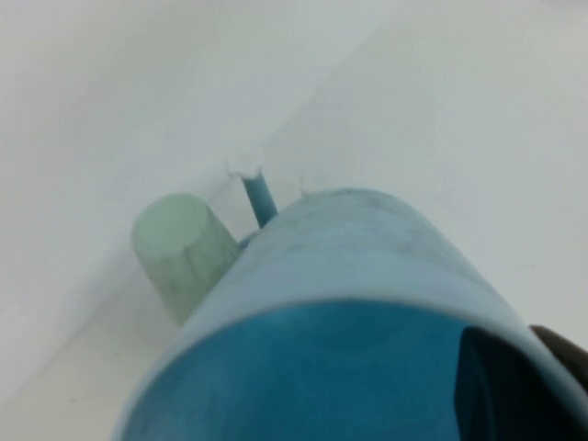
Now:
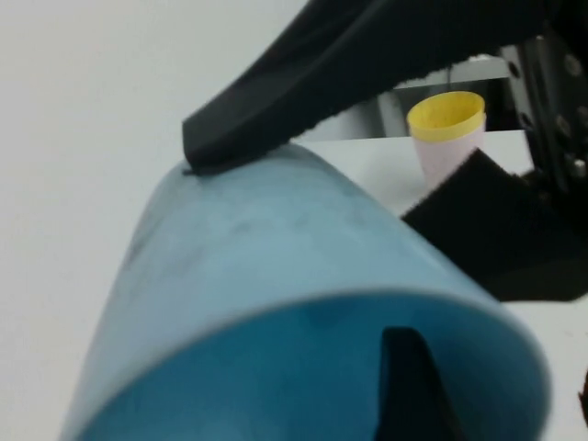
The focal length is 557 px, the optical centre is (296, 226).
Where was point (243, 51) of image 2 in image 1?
out of view
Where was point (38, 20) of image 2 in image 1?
out of view
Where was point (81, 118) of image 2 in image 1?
out of view
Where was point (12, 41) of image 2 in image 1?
out of view
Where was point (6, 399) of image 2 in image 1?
[251, 84]
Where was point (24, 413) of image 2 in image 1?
[258, 102]
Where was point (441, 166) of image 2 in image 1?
out of view
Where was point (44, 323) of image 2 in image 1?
[284, 29]
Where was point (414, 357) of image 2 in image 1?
on the gripper
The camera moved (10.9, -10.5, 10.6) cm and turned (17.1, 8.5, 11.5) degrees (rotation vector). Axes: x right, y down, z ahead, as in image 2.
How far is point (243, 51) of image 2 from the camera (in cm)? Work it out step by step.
In image 1: out of view, so can't triangulate
Estimated depth: about 74.6 cm
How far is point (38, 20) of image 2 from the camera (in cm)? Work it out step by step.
In image 1: out of view, so can't triangulate
Estimated depth: about 50.4 cm
